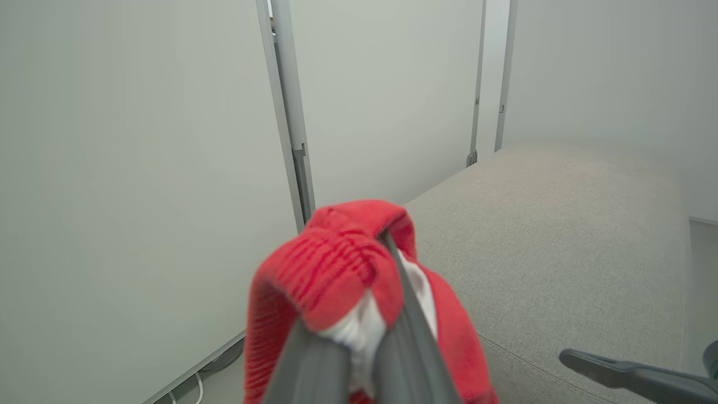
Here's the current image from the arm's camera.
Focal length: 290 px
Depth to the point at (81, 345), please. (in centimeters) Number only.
50.5

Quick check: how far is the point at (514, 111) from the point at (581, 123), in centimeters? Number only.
28.4

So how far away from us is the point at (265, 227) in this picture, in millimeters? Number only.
738

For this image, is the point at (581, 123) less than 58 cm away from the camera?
no

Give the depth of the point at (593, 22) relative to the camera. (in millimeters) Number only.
991

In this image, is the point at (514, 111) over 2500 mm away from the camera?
no

